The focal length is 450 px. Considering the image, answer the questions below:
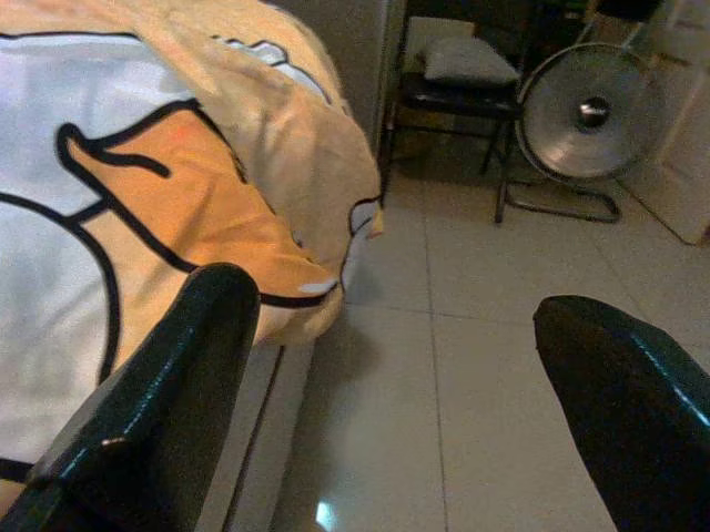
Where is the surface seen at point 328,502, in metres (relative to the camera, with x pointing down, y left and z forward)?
(0.351, 0.043, 0.677)

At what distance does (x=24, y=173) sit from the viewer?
189mm

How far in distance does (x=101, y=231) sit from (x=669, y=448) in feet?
0.710

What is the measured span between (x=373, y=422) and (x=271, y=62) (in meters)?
0.595

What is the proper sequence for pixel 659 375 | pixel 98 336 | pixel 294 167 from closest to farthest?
pixel 659 375, pixel 98 336, pixel 294 167

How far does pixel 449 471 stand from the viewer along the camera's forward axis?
73.1cm

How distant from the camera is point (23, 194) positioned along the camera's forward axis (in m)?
0.187

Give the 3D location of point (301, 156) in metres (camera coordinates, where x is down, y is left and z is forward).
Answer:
(-0.091, 0.046, 0.368)

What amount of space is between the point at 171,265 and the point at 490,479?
2.250ft

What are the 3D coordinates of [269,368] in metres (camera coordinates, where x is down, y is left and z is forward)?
(0.108, 0.096, 0.492)

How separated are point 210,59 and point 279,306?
0.603 ft

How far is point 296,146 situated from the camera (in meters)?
0.361

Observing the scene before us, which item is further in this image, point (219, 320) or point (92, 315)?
point (92, 315)

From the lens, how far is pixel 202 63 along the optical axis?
0.291m

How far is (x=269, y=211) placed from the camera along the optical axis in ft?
0.813

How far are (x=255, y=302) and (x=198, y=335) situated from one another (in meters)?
0.031

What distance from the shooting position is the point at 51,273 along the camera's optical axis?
0.180 metres

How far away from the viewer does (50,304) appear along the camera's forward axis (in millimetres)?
175

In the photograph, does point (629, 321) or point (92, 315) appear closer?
point (629, 321)

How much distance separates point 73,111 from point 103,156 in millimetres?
23

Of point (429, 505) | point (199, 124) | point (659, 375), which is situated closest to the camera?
point (659, 375)

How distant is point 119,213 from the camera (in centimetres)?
20.9
